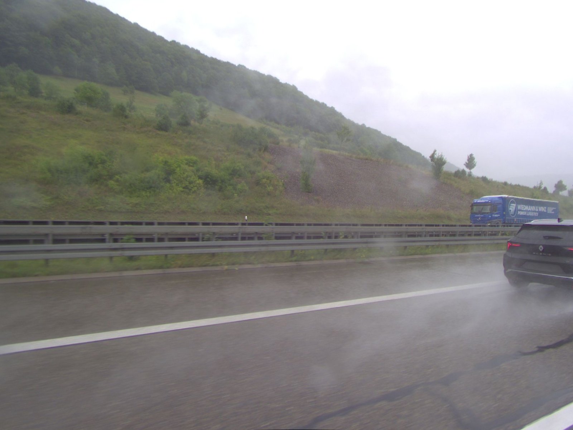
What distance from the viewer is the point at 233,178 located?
3896 cm

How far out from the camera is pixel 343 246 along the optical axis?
1274 centimetres

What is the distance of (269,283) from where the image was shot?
35.8 feet

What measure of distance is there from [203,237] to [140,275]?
291cm

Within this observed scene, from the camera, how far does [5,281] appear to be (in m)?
7.80

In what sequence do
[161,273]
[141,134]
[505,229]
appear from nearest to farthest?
[505,229], [161,273], [141,134]

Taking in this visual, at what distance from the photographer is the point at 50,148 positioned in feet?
118

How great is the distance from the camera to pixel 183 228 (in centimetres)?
980

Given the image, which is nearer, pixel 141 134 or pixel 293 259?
pixel 293 259

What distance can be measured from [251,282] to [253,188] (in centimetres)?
2820

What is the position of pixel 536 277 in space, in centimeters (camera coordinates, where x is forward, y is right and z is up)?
(513, 375, -90)

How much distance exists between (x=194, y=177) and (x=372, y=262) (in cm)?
2660

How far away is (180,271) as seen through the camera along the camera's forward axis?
31.2 ft

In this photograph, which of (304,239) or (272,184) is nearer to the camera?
(304,239)

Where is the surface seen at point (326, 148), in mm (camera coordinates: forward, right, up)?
(68299, 7744, 12474)

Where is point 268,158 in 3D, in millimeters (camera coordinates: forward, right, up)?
(51772, -2557, 7867)

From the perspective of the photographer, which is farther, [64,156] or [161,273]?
[64,156]

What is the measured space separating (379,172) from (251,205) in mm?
34144

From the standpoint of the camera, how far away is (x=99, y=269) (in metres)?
8.71

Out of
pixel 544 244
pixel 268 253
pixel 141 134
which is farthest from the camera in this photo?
pixel 141 134

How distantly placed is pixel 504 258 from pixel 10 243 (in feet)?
38.4

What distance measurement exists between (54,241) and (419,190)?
58984 millimetres

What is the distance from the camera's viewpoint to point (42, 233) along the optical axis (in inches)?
395
